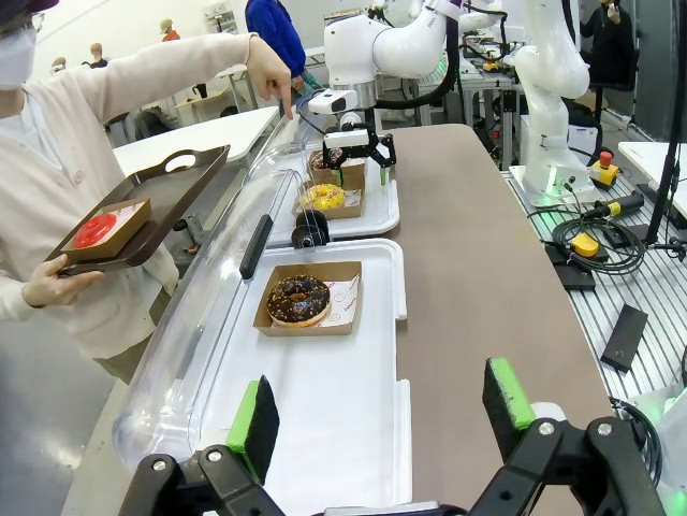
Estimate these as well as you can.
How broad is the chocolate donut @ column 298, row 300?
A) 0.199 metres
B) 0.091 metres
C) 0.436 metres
B
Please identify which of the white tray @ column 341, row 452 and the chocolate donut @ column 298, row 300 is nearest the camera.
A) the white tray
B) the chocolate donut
A
